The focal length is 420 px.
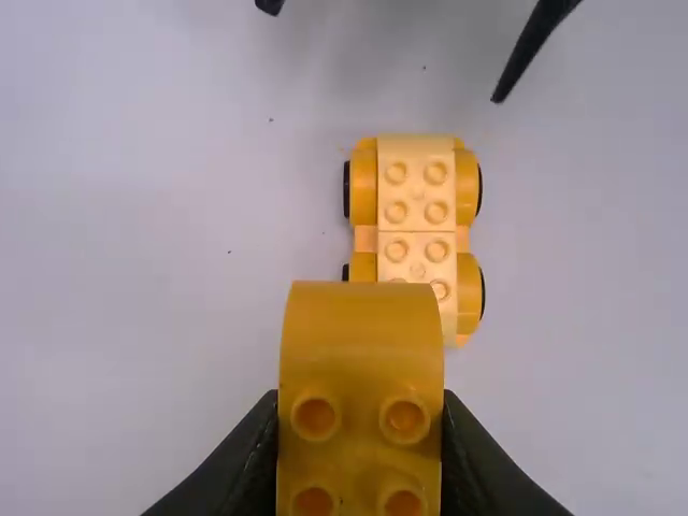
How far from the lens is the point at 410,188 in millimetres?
171

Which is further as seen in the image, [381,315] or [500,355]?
[500,355]

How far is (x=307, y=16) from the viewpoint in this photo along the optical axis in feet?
0.733

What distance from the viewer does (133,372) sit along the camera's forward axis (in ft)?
0.664

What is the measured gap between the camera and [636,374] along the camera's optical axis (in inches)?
7.90

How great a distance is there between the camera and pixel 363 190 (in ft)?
0.590

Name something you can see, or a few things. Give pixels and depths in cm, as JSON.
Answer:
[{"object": "studded yellow block", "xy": [361, 398], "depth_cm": 8.1}]

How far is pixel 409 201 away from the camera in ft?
0.558

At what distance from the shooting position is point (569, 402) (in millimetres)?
199

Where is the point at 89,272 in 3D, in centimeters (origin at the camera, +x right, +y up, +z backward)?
(-13.2, -0.5, -20.8)

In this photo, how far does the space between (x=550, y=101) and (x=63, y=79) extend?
0.257 meters

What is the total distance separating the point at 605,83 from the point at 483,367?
161mm

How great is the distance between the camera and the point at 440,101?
8.55 inches

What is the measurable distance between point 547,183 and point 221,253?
0.168 metres

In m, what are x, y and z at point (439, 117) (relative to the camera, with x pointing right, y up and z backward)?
(0.044, 0.075, -0.216)

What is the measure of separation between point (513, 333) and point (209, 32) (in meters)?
0.222

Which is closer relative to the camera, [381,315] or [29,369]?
[381,315]
